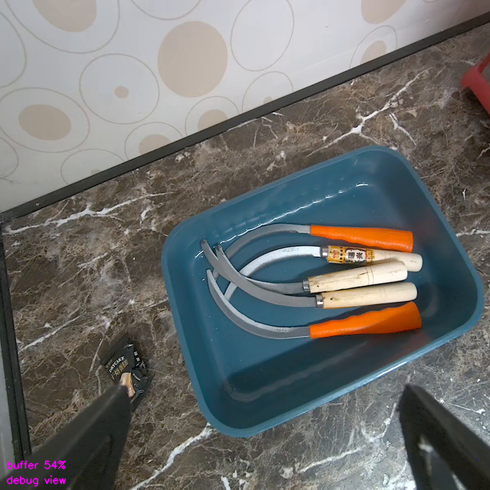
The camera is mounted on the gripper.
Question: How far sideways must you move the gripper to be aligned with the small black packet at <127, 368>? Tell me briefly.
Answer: Roughly 7.1 inches to the left.

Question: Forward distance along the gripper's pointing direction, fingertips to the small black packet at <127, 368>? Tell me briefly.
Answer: 7.4 inches more.

